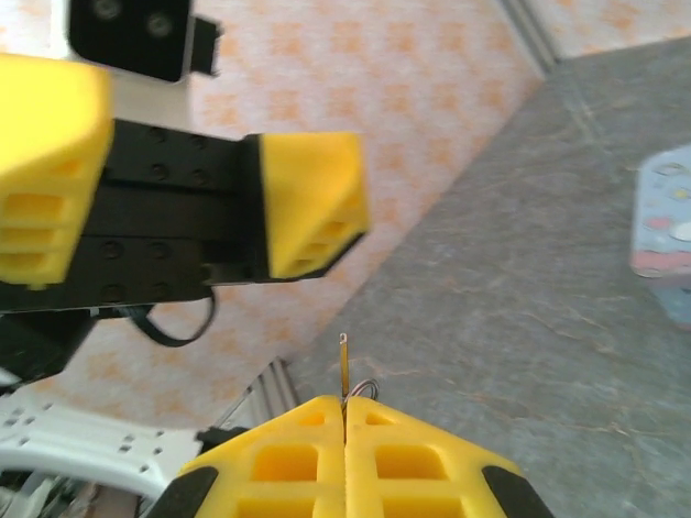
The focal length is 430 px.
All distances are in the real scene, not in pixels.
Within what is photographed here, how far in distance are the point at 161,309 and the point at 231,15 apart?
17.77 inches

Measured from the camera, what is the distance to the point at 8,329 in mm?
226

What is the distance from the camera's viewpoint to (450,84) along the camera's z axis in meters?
0.737

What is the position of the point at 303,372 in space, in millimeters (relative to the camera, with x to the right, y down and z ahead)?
(-67, 179, 681)

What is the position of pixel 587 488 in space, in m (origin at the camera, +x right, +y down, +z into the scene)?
(0.175, 0.166, 0.308)

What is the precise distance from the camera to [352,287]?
2.470 feet

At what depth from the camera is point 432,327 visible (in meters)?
0.533

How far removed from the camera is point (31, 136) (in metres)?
0.079

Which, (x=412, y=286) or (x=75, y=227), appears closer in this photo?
(x=75, y=227)

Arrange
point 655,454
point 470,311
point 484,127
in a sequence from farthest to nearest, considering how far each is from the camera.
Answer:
point 484,127
point 470,311
point 655,454

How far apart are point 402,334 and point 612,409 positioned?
272mm

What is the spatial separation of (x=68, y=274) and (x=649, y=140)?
0.561 meters

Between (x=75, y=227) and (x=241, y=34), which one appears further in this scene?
(x=241, y=34)

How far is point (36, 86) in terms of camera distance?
0.264ft

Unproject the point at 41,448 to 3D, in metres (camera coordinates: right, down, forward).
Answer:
(-0.269, 0.167, 0.379)

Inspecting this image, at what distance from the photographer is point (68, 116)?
0.079 meters

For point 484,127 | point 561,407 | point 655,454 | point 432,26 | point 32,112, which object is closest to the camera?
point 32,112

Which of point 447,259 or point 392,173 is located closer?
point 447,259

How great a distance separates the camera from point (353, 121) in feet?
2.303

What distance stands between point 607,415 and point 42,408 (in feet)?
1.622

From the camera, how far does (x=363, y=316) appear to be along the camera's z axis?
2.166 ft

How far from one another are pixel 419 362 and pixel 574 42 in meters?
0.604

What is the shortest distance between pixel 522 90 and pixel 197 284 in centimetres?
79.5
